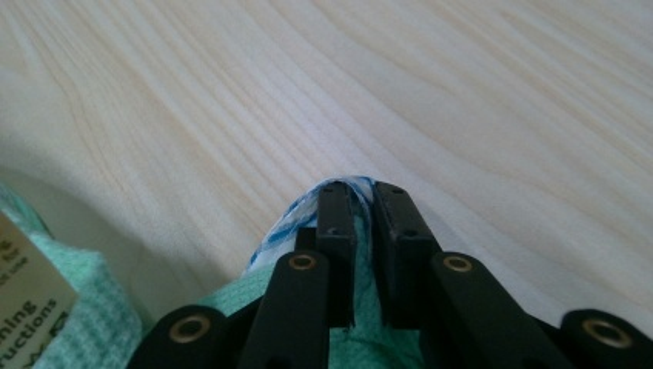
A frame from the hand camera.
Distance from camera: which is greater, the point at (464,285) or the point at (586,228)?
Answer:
The point at (586,228).
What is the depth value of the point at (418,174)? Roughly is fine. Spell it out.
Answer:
Twelve centimetres.
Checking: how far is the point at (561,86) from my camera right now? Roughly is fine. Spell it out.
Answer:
Thirteen centimetres.
